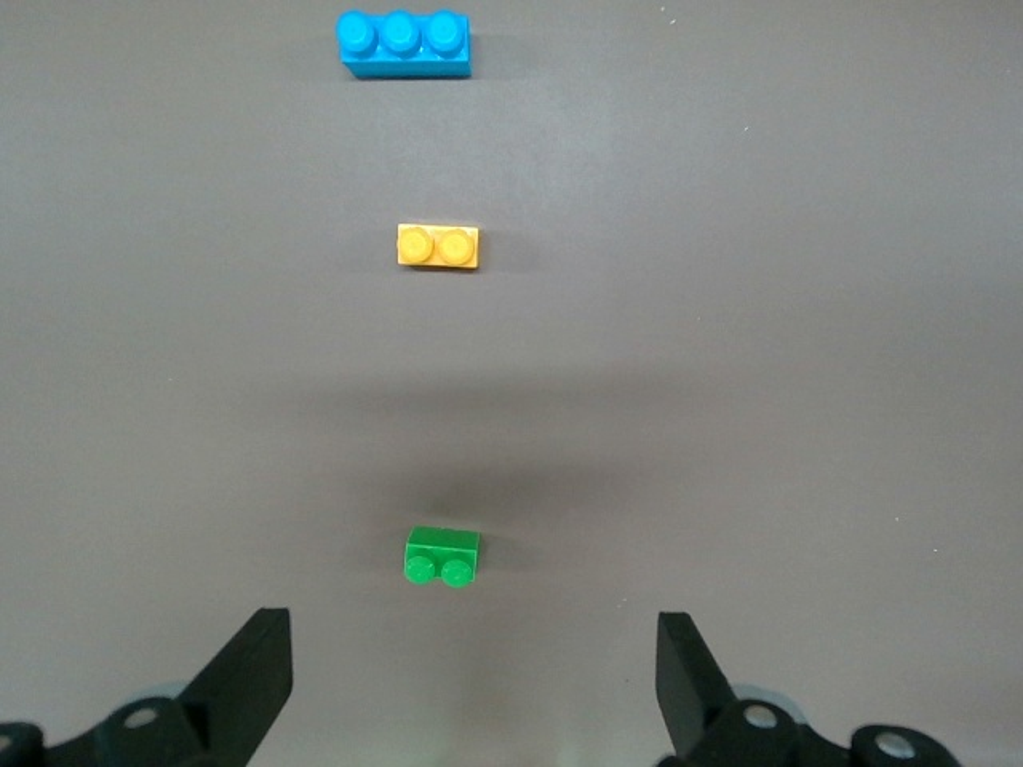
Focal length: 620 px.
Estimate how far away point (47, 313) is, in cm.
52.6
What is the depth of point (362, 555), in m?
0.58
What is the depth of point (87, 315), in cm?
52.7
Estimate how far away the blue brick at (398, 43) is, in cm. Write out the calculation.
True size ≈ 9.2 cm
Edges: (339, 43), (469, 43)
Apparent size = 469 - 339 = 130 px
Distance from the camera = focal length * true size / apparent size = 620 * 9.2 / 130 = 43.9 cm
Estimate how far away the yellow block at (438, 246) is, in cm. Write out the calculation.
True size ≈ 6.1 cm
Edges: (397, 244), (476, 248)
Apparent size = sqrt((476 - 397)^2 + (248 - 244)^2) = 79 px
Distance from the camera = focal length * true size / apparent size = 620 * 6.1 / 79 = 47.9 cm
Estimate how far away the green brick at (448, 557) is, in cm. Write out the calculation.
True size ≈ 6.2 cm
Edges: (405, 553), (476, 560)
Apparent size = sqrt((476 - 405)^2 + (560 - 553)^2) = 71 px
Distance from the camera = focal length * true size / apparent size = 620 * 6.2 / 71 = 54.1 cm
